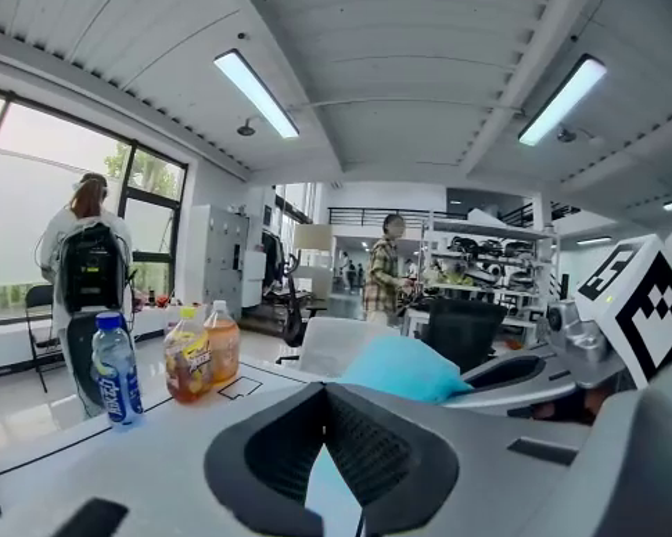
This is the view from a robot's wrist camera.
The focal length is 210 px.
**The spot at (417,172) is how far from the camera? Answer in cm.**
~314.8cm

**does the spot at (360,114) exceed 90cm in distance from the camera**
yes

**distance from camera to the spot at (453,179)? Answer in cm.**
~302.7cm

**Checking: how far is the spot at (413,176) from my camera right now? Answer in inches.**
~124.8in

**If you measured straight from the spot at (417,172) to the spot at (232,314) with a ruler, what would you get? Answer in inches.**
~149.6in

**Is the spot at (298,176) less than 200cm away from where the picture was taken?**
no

